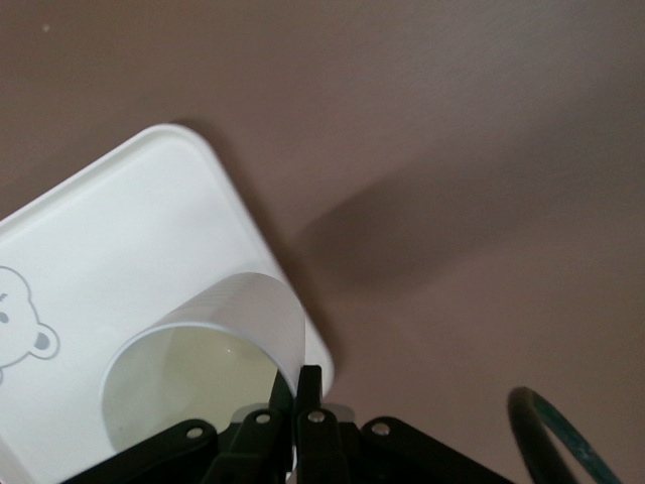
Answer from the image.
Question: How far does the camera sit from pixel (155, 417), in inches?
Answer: about 6.4 in

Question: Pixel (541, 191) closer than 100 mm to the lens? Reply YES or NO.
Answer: NO

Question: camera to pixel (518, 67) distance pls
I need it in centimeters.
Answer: about 23.2 cm

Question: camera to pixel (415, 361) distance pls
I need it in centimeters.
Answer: about 28.4 cm

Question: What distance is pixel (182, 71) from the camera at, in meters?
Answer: about 0.249 m

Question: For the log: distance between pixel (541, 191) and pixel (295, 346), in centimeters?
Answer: about 18.9 cm

